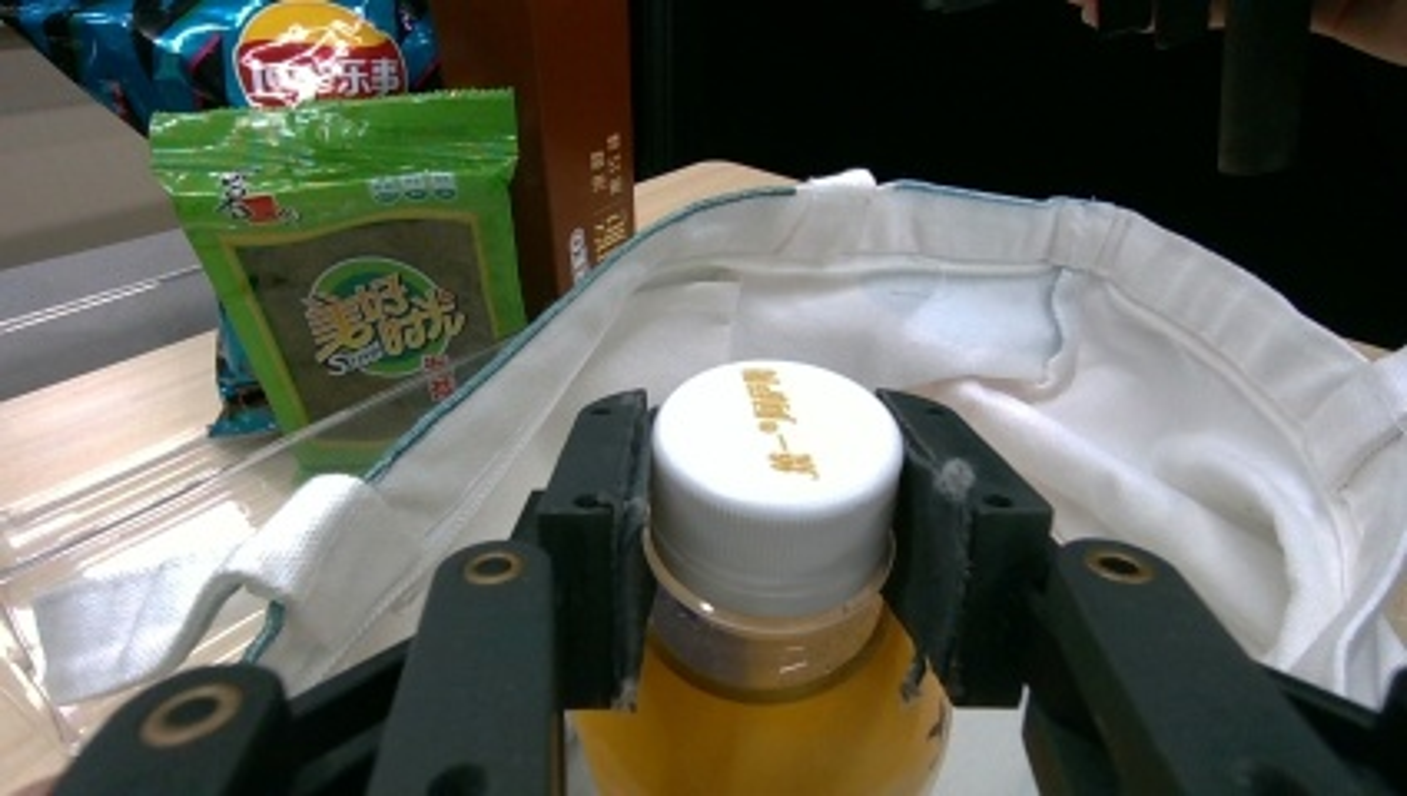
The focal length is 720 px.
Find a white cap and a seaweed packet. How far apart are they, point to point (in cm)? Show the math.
White cap: at (774, 475), depth: about 7.9 cm
Seaweed packet: at (356, 276), depth: about 25.9 cm
Offset in the image plane: about 14.3 cm
Depth offset = 25.9 - 7.9 = 18.0 cm
Total distance = sqrt(offset in the image plane^2 + depth offset^2) = sqrt(14.3^2 + 18.0^2) = 23.0 cm
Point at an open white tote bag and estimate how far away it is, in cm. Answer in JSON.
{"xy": [1159, 412], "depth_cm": 24.1}
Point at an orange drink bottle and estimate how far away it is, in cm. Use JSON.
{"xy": [771, 698], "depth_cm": 8.5}
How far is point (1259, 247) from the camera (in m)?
0.958
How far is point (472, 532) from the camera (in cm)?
16.3
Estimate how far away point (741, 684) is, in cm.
8.5
